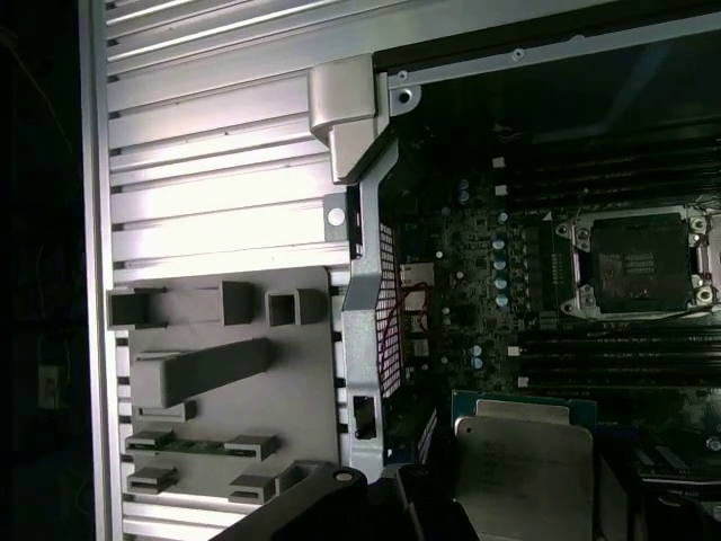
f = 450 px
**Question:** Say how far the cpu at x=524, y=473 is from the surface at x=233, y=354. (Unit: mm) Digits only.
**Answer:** 219

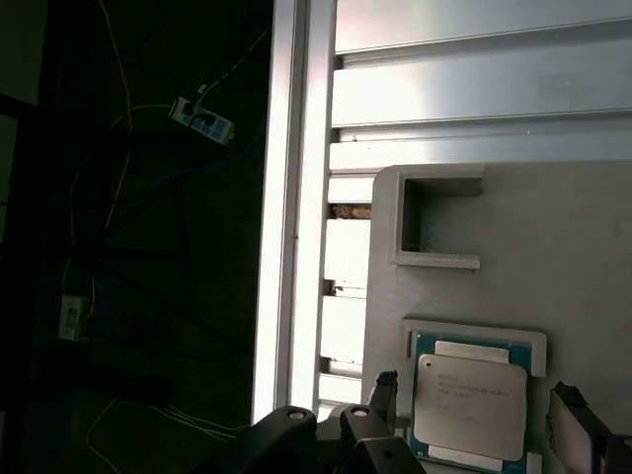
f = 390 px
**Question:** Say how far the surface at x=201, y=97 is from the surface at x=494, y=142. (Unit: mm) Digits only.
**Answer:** 1009

